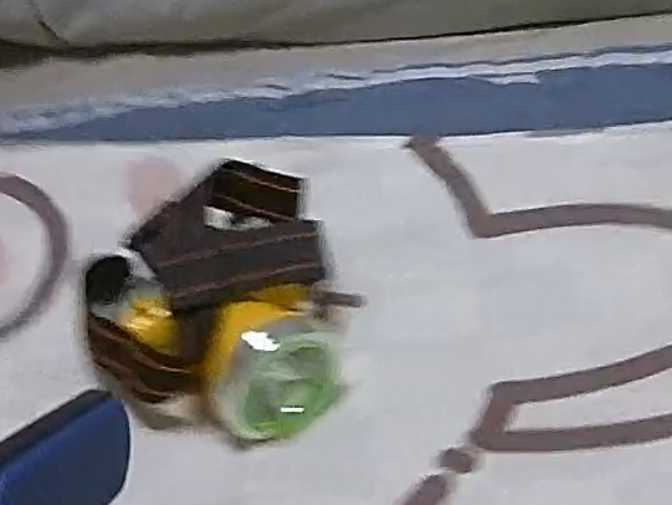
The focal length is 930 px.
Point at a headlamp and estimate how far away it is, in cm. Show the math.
Pixel: (229, 314)
Endpoints: (211, 169), (211, 427)
Size in pixels = 427 - 169 = 258 px
Physical size ≈ 9.8 cm
Distance from the camera = focal length * physical size / size in pixels = 930 * 9.8 / 258 = 35.3 cm
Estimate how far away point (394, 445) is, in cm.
32.1
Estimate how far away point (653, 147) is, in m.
0.429
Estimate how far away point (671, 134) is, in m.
0.433
